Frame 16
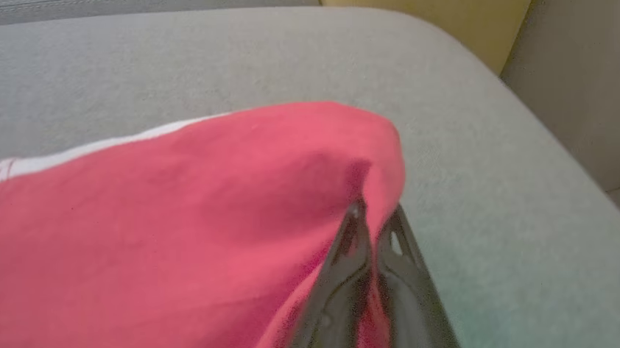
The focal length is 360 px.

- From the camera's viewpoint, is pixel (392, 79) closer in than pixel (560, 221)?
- no
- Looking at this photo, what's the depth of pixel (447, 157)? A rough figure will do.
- 220 millimetres
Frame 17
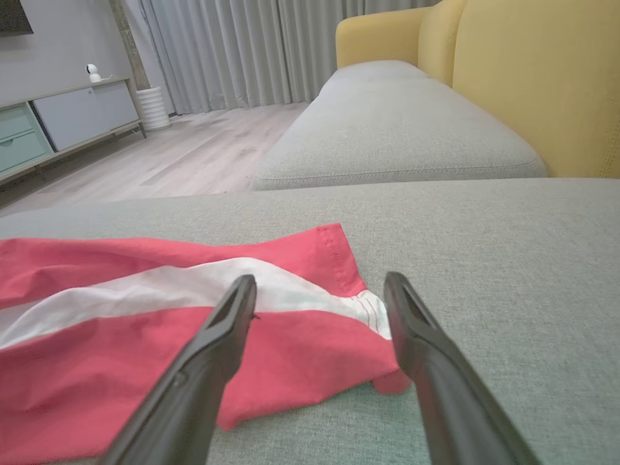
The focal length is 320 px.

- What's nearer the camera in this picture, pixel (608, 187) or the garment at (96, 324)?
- the garment at (96, 324)
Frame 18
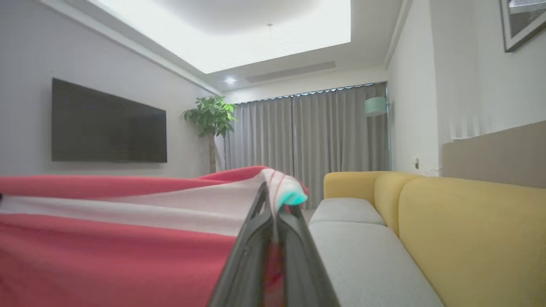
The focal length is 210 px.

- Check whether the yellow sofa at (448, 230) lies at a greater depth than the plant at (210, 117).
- no
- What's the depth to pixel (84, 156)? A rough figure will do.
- 1927 millimetres
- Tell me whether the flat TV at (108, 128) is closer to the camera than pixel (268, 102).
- yes
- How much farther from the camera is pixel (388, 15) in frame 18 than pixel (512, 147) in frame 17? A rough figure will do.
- 1678 millimetres
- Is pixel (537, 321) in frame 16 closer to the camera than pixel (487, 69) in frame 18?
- yes
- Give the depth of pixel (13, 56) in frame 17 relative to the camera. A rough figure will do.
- 2152 millimetres
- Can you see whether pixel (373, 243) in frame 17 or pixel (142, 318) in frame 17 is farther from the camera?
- pixel (373, 243) in frame 17
